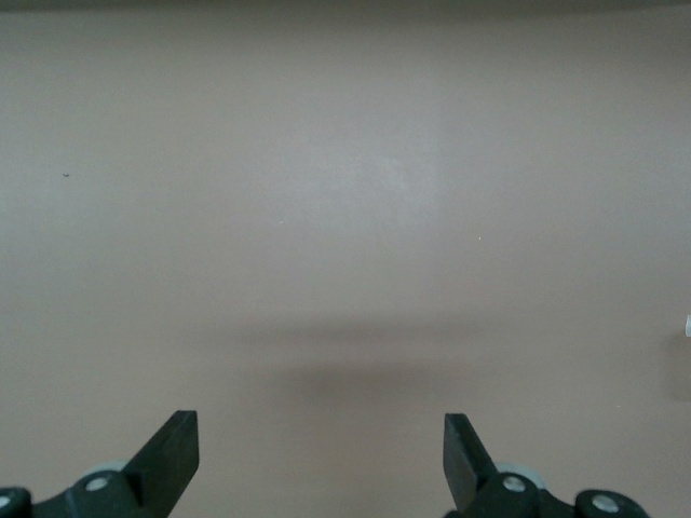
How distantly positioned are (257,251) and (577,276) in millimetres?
446

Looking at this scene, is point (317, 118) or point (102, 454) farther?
point (102, 454)

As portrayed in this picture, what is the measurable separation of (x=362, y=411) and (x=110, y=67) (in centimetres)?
59.9

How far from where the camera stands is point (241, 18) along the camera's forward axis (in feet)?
1.85

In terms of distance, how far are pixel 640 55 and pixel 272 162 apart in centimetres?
51.1

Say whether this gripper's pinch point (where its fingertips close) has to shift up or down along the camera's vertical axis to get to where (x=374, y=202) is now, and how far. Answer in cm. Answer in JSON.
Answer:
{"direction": "up", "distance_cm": 14.7}

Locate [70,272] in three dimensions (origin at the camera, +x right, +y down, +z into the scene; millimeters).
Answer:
(-403, 13, 601)

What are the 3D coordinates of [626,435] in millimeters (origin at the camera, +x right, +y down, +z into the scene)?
(397, 246, 592)

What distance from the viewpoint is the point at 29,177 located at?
59.2 cm

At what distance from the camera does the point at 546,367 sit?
0.59 m

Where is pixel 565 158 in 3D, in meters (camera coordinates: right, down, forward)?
(0.293, -0.143, 0.564)

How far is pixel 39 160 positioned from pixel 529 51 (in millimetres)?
695

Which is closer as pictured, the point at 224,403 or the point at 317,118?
the point at 317,118

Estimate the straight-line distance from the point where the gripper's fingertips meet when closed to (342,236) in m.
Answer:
0.43

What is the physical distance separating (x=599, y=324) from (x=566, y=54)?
14.57 inches

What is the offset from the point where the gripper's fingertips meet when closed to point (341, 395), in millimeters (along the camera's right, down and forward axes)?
(0, 128, 438)

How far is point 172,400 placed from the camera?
612mm

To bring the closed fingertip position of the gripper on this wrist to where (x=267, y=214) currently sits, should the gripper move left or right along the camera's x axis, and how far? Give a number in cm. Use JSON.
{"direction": "left", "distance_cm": 10.4}

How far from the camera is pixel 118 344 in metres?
0.61

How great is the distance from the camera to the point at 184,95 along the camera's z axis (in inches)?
22.61

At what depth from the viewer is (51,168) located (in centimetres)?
58.9

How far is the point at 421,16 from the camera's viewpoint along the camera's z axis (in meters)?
0.56

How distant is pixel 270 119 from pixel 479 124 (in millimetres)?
285

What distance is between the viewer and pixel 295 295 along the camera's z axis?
593 millimetres
